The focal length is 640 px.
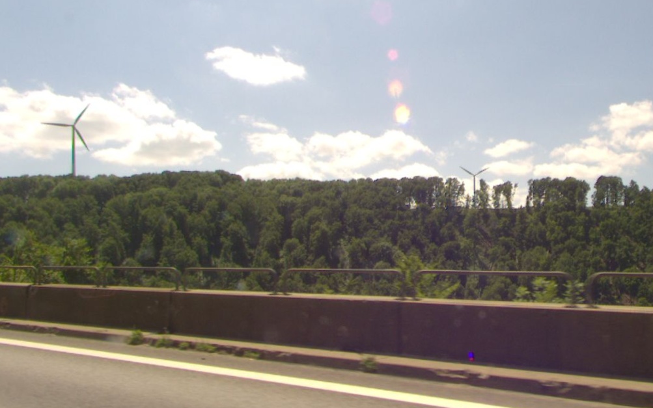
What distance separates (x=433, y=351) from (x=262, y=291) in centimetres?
380

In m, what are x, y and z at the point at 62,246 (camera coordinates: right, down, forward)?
(-12.00, 1.97, 32.18)

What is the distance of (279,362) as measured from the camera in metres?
8.99

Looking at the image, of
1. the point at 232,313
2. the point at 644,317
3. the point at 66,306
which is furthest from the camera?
the point at 66,306

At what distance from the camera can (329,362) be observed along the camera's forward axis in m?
8.52

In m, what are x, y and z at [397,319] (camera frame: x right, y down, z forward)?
(0.97, 1.51, 8.59)

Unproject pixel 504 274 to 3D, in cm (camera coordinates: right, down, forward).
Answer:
(223, 85, 779)

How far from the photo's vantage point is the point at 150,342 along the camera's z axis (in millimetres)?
11185

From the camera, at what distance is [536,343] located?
720 centimetres

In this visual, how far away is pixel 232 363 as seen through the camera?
9.07m

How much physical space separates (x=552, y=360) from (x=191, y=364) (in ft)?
17.0

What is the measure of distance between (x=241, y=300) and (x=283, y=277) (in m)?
0.84

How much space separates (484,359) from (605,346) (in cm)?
156

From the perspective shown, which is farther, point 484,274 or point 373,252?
point 373,252

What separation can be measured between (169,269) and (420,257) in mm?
6661

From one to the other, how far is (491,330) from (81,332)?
26.8 ft

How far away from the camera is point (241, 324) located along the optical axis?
10676mm

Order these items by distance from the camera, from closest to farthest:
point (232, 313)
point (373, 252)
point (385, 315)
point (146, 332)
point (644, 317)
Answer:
1. point (644, 317)
2. point (385, 315)
3. point (232, 313)
4. point (146, 332)
5. point (373, 252)

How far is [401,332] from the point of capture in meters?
8.53

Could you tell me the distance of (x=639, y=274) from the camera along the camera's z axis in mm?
6594

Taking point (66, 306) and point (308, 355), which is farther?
point (66, 306)

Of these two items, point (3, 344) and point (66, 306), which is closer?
point (3, 344)

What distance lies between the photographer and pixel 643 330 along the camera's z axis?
6403mm
